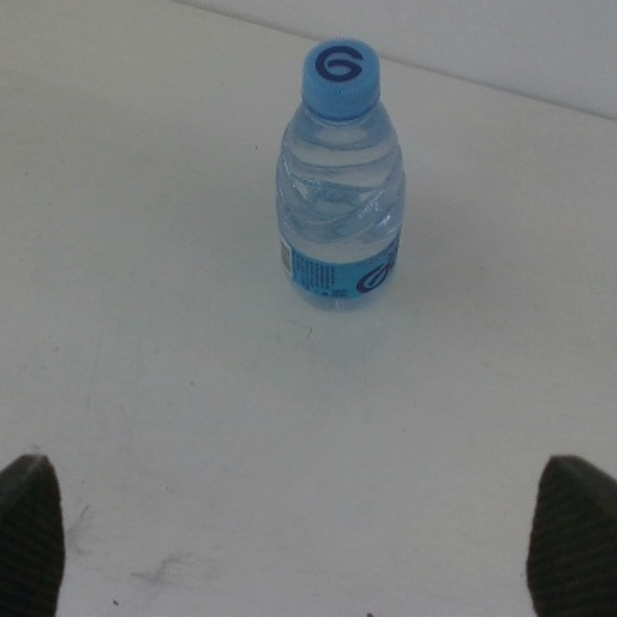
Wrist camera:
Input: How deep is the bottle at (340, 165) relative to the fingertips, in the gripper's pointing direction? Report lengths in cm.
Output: About 24.9 centimeters, forward only.
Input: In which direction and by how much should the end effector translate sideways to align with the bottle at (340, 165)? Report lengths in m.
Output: Close to 0.032 meters right.
